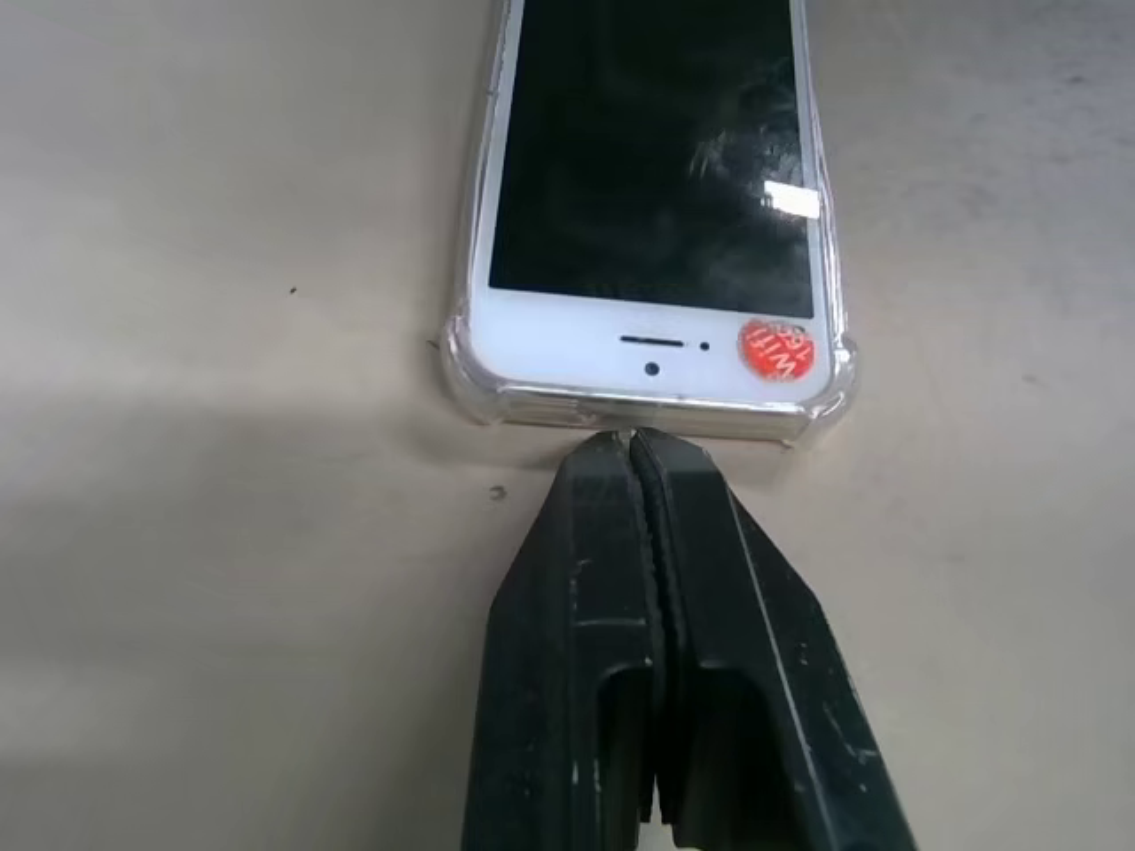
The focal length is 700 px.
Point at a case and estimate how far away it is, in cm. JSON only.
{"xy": [490, 398], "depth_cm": 9.8}
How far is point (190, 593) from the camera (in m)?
0.092
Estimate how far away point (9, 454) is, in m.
0.095
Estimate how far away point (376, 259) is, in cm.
11.0
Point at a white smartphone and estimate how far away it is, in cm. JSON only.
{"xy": [651, 257], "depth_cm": 10.6}
